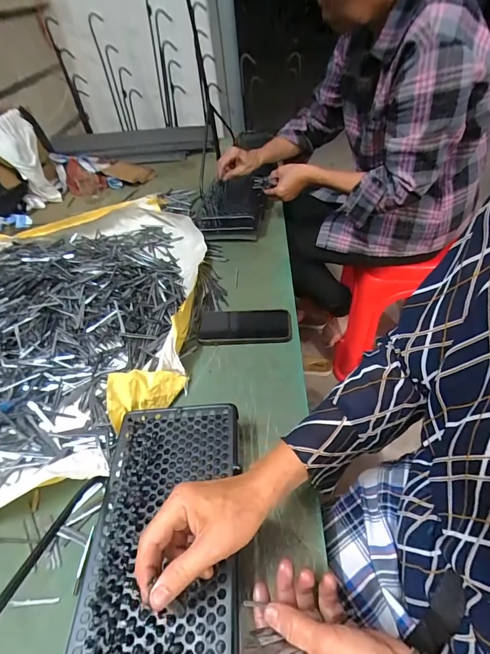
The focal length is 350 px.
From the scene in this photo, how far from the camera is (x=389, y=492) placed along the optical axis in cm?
43.8

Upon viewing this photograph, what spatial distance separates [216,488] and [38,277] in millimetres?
569

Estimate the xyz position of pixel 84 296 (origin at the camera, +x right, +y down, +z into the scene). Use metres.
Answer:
(-0.308, -0.059, 0.681)

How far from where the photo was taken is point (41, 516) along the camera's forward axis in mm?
454

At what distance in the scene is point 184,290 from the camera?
0.738 m

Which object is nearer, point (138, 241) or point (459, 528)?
point (459, 528)

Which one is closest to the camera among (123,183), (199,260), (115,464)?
(115,464)

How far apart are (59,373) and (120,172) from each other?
3.040ft

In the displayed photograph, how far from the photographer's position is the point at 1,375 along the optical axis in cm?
59.8

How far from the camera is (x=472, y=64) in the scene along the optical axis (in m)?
0.601

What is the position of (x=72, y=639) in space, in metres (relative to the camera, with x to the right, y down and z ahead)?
(-0.151, 0.273, 0.310)

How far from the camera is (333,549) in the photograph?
17.08 inches

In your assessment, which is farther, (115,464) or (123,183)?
(123,183)

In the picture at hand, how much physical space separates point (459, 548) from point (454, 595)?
0.213 ft

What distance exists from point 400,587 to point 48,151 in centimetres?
145.3

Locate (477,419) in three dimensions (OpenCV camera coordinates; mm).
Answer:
(181, 72, 276)

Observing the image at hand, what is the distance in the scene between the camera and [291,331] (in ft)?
2.059

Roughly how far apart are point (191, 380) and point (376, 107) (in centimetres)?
64.2

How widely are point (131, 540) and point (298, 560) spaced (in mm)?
178

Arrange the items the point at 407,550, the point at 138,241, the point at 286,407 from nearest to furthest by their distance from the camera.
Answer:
1. the point at 407,550
2. the point at 286,407
3. the point at 138,241

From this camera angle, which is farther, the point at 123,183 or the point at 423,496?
the point at 123,183

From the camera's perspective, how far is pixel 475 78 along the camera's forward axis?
62.0 centimetres

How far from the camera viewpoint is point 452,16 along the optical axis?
0.583 m
